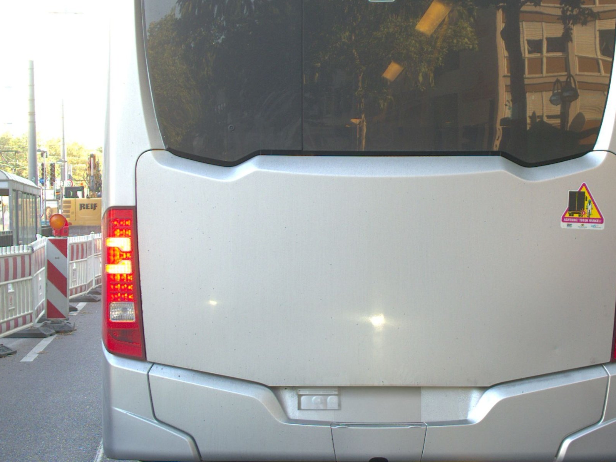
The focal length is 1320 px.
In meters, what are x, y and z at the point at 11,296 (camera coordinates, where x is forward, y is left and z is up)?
(14.38, 3.24, -0.71)

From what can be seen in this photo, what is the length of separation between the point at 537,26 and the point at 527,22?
5cm

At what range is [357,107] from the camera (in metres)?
5.81

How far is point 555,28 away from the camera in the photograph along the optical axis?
579 cm

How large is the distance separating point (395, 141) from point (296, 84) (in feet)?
1.63

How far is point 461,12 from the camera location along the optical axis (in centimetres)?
578

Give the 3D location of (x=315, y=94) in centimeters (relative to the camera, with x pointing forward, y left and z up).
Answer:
(576, -3, 59)

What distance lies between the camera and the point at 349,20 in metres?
5.78

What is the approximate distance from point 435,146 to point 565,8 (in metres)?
0.82

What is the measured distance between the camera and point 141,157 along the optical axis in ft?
19.0

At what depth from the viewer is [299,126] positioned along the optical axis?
19.0 ft

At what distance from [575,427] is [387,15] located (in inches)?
77.9

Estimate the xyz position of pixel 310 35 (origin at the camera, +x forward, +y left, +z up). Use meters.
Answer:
(5.81, -0.01, 0.85)

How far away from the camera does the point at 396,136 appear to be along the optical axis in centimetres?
573

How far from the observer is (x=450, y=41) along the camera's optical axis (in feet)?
18.9

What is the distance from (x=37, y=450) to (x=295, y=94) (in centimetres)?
371

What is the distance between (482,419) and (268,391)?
0.95m

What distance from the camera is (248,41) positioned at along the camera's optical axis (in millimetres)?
5744
